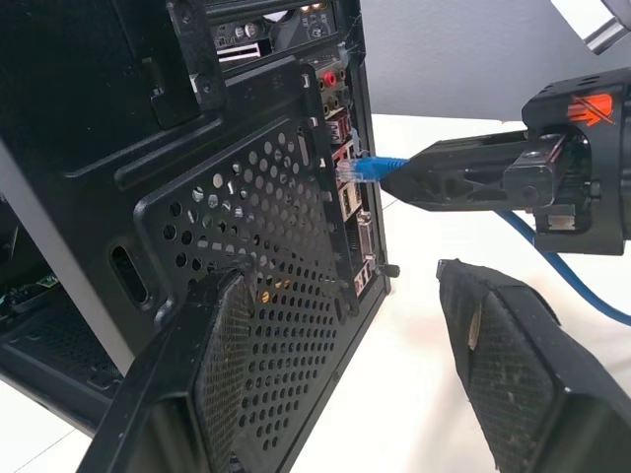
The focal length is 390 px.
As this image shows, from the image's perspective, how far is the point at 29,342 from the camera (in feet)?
1.053

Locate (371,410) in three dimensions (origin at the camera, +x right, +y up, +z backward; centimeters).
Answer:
(3.2, -10.0, -22.4)

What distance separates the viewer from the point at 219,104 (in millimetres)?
133

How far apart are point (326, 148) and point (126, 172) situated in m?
0.108

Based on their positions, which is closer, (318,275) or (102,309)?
(102,309)

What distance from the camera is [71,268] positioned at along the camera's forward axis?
4.00 inches

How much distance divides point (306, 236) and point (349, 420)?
0.111 meters

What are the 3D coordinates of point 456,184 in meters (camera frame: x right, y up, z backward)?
(0.057, 0.022, -0.158)

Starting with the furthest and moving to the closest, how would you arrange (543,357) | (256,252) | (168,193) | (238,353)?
1. (256,252)
2. (168,193)
3. (238,353)
4. (543,357)

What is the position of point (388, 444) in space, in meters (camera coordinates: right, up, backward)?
(0.039, -0.110, -0.205)

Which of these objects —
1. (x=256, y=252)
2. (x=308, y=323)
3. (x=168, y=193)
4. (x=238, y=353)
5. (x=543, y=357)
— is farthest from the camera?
(x=308, y=323)

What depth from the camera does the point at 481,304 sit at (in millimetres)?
78

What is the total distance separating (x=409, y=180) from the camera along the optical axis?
177 millimetres

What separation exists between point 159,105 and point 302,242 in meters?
0.097

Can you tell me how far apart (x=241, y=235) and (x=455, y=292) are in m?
0.087

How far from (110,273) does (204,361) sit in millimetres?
59

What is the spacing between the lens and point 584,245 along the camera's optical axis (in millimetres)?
140

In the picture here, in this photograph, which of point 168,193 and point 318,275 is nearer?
point 168,193

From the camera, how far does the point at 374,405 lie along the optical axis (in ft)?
0.745

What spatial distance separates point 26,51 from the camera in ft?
0.283

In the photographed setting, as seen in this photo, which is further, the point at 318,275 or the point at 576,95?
the point at 318,275

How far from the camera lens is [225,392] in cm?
7.4

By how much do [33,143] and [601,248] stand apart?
176 millimetres
